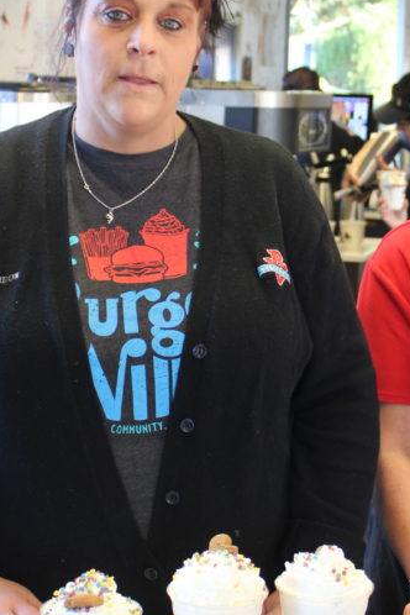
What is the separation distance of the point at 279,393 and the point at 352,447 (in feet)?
0.42

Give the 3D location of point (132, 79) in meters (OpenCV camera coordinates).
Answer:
(-0.09, -0.29, 1.60)

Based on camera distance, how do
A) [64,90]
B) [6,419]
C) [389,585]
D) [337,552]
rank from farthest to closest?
[64,90]
[389,585]
[6,419]
[337,552]

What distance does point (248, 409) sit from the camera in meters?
1.60

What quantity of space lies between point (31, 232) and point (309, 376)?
41 centimetres

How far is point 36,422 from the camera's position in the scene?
5.17 ft

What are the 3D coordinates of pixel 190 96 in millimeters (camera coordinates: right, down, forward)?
(-44, -656, 3874)

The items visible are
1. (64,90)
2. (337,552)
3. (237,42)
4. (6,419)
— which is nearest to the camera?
(337,552)

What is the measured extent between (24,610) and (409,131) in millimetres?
4366

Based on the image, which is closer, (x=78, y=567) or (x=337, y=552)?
(x=337, y=552)

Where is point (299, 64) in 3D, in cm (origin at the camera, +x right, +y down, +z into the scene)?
(78, -200, 1020)

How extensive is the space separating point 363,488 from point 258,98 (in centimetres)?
238

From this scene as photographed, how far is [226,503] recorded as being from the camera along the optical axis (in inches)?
63.5

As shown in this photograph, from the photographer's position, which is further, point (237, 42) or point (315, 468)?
point (237, 42)

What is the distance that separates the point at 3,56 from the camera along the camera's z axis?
5.74 m

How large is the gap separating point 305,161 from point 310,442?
2.67m

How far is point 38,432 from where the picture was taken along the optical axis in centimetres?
158

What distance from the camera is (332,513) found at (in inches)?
64.8

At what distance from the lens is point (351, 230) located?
18.1ft

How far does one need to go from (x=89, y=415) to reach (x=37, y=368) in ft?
0.29

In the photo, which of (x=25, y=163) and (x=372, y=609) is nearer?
(x=25, y=163)

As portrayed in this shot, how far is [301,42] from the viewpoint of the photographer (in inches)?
398

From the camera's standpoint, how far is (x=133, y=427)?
1.59m
